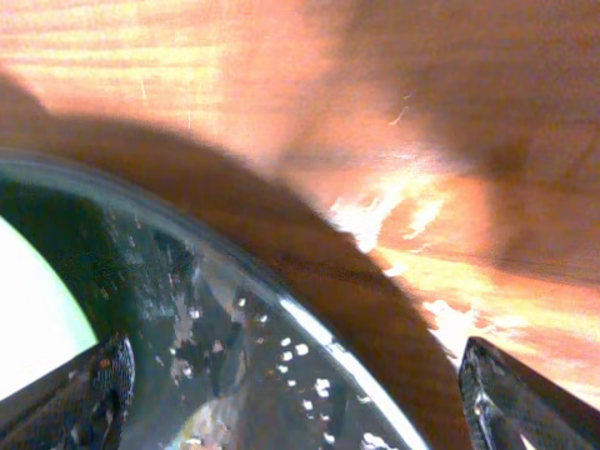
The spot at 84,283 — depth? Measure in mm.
164 mm
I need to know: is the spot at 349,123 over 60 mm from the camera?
yes
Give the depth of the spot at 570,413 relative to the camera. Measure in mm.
66 mm
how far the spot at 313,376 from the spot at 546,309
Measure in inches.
3 in
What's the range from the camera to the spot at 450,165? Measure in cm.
11 cm
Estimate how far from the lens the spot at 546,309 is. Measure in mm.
115 mm
